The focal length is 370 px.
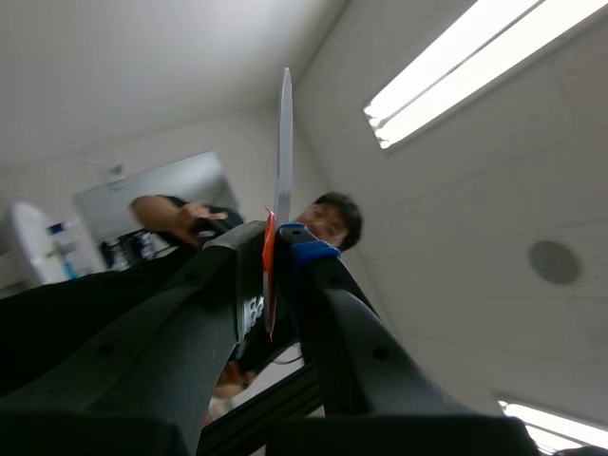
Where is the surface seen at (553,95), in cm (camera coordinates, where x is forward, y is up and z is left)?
(108.1, 38.5, -71.8)

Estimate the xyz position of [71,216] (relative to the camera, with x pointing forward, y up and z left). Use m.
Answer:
(2.074, 0.054, 1.345)

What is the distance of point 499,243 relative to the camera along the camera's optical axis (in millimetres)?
1469

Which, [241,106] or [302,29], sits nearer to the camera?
[302,29]

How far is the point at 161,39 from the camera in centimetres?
140.7

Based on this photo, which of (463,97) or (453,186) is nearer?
(463,97)

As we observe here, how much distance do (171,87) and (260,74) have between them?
1.531ft

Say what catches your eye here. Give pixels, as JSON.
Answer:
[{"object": "thin pale strip", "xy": [285, 143]}]

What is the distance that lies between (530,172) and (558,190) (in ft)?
0.338

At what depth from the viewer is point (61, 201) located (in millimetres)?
2048

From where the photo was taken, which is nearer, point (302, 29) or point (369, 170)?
point (302, 29)

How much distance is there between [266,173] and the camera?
7.819 ft

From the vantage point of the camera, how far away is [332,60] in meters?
1.873

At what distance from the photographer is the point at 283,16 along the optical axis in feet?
5.113

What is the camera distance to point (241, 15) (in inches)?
57.22

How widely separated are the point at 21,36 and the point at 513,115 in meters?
1.595

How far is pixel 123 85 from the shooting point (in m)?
1.595

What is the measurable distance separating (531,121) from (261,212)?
160.0cm
